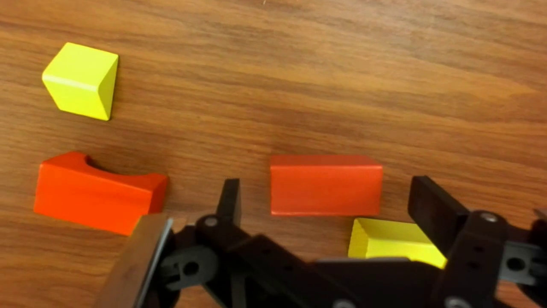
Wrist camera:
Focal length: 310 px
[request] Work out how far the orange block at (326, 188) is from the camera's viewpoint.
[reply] Around 168 millimeters
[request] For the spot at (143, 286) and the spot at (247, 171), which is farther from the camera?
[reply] The spot at (247, 171)
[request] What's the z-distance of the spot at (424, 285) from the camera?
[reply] Around 88 millimeters
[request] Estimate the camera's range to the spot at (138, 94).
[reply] Around 188 millimeters
